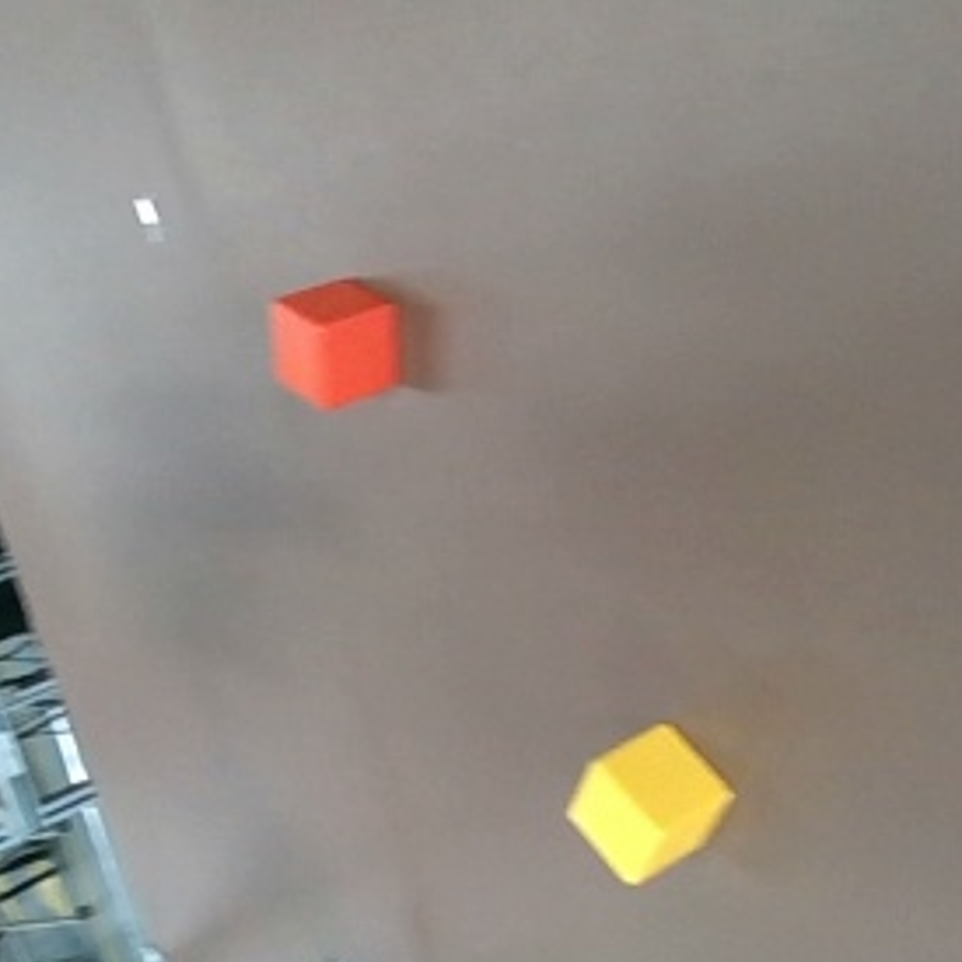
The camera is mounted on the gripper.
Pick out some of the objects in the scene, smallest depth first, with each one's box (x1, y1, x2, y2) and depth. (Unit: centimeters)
yellow cube: [567, 724, 735, 885], 64.5 cm
orange cube: [273, 280, 402, 409], 72.7 cm

